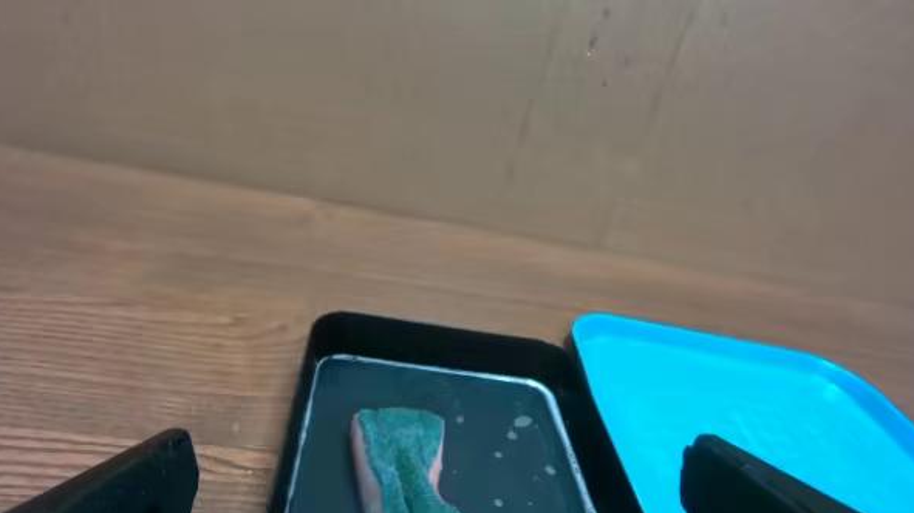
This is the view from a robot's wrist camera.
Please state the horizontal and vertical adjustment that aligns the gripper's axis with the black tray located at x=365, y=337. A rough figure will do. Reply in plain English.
Aligning the claw with the black tray located at x=365, y=337 in the gripper frame takes 53 millimeters left and 121 millimeters down.
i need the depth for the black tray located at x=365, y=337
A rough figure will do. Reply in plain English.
By my estimate, the black tray is 355 millimeters from the camera.
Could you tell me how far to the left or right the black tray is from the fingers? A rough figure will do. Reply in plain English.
The TCP must translate sideways to align with the black tray, by 53 millimeters left.
